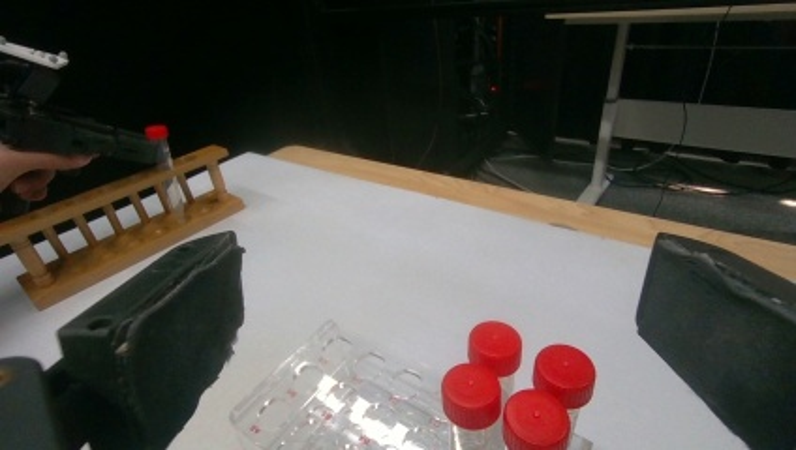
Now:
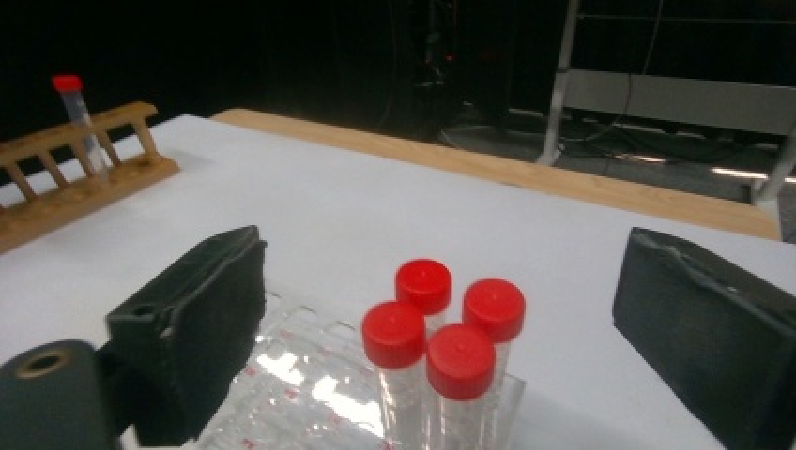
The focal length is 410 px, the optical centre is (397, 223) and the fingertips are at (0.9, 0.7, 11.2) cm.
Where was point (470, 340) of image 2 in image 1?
[545, 407]
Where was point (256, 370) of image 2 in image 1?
[331, 414]
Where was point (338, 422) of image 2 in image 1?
out of view
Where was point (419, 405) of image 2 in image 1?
out of view
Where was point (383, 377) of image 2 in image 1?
[458, 434]
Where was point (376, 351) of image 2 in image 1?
[456, 412]
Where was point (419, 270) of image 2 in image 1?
[491, 333]
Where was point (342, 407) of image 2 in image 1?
out of view
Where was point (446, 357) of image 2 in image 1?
[523, 423]
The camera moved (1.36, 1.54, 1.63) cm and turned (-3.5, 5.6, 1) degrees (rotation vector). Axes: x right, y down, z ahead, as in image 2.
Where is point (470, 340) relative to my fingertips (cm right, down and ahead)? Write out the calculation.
Match in image 1: (545, 407)
Lens distortion: small
With the camera's turn undone = (545, 407) rotated by (3.5, -5.6, -1) degrees = (501, 371)
Shift in x = 501 - 470 = 31 px
Pixels from centre = 501 - 397 = 104 px
Depth = (focal length * move right - pixels from centre * move ahead) / shift = (410 * 1.36 - 104 * 1.63) / 31 = (557.6 - 169.52) / 31 = 388.08 / 31 = 12.5 cm
Right of the camera = (x - centre x) * depth / focal length = (470 - 397) * 12.5 / 410 = 2.2 cm
Down from the camera = (y - centre y) * depth / focal length = (340 - 223) * 12.5 / 410 = 3.6 cm
From the fingertips = (right, down, depth) - fingertips = (2.2, 3.6, 12.5) - (0.9, 0.7, 11.2) = (1.3, 2.9, 1.3) cm
Between the fingers? no
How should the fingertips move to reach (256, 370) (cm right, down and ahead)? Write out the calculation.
Match in image 1: (331, 414)
Lens distortion: small
With the camera's turn undone = (331, 414) rotated by (3.5, -5.6, -1) degrees = (295, 389)
Shift in x = 295 - 256 = 39 px
Pixels from centre = 295 - 397 = -102 px
Depth = (focal length * move right - pixels from centre * move ahead) / shift = (410 * 1.36 - (-102) * 1.63) / 39 = (557.6 - (-166.26)) / 39 = 723.86 / 39 = 18.6 cm
Right of the camera = (x - centre x) * depth / focal length = (256 - 397) * 18.6 / 410 = -6.4 cm
Down from the camera = (y - centre y) * depth / focal length = (370 - 223) * 18.6 / 410 = 6.7 cm
From the fingertips = (right, down, depth) - fingertips = (-6.4, 6.7, 18.6) - (0.9, 0.7, 11.2) = (-7.3, 6.0, 7.4) cm
Between the fingers? no
